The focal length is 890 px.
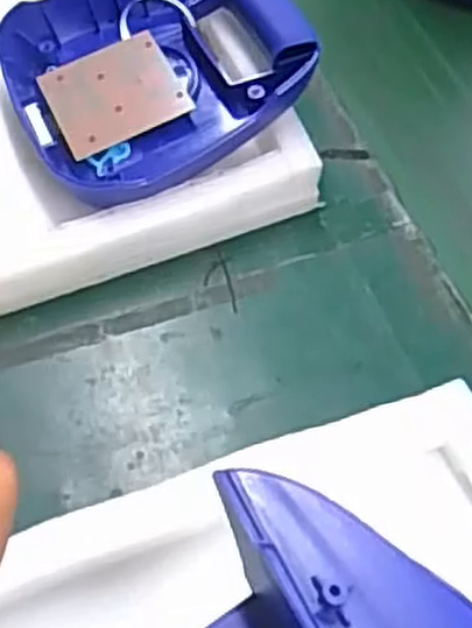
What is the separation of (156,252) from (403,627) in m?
0.323

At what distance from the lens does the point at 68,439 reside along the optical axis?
477 millimetres

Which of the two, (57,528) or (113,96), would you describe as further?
(113,96)

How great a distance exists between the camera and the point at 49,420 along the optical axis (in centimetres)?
48.1

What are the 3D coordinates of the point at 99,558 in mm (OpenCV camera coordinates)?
(-60, 105, 408)

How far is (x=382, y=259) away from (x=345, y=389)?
89mm

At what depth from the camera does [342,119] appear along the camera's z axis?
60.0cm

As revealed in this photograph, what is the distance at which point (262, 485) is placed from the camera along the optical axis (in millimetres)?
238

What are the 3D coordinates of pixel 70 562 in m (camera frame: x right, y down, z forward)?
(-0.072, 0.106, 0.406)

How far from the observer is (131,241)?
19.43 inches

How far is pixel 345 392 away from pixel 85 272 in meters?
0.157

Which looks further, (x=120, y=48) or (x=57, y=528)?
(x=120, y=48)

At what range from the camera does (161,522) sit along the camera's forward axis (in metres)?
0.413

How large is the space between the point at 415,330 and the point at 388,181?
0.339 ft

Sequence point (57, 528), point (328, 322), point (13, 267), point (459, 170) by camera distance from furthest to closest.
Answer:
point (459, 170)
point (328, 322)
point (13, 267)
point (57, 528)

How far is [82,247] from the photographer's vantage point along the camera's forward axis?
1.577 feet

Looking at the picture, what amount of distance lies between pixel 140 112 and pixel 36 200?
81 millimetres

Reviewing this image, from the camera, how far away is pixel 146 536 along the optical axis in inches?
16.18

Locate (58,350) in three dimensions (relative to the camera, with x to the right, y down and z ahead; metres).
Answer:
(-0.098, 0.019, 0.499)

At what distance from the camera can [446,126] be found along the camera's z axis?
625 millimetres

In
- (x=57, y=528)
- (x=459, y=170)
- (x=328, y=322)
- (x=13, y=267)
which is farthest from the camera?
(x=459, y=170)

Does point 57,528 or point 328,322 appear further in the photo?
point 328,322

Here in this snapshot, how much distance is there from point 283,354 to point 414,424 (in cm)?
8.4
